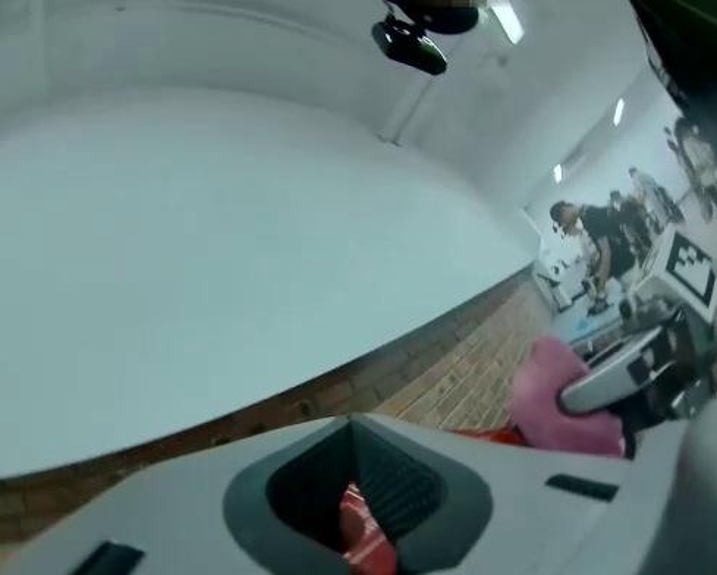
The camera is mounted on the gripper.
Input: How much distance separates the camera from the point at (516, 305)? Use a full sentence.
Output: The point at (516, 305) appears at a camera distance of 150.6 centimetres.
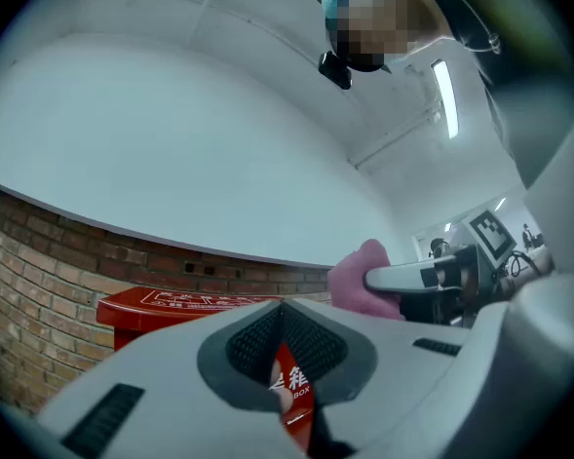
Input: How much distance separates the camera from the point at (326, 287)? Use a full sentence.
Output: The point at (326, 287) appears at a camera distance of 89.7 centimetres.
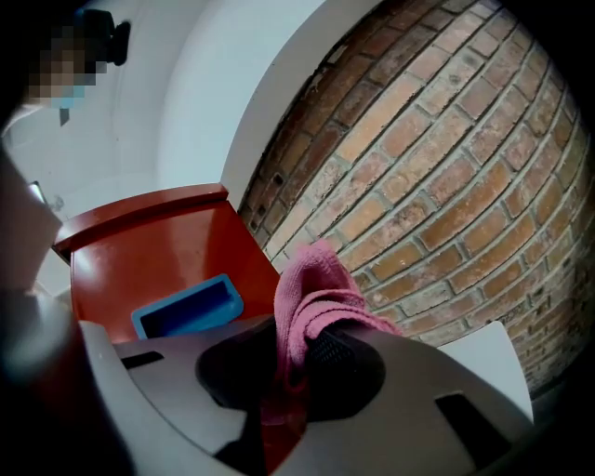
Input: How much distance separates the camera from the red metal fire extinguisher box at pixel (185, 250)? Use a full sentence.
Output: The red metal fire extinguisher box at pixel (185, 250) appears at a camera distance of 10.7 centimetres.
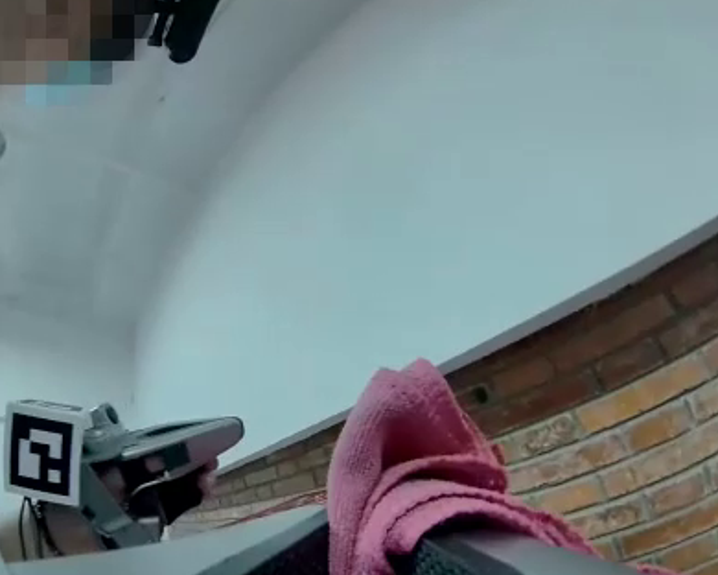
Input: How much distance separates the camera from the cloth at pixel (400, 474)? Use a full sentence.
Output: The cloth at pixel (400, 474) appears at a camera distance of 8.0 centimetres.
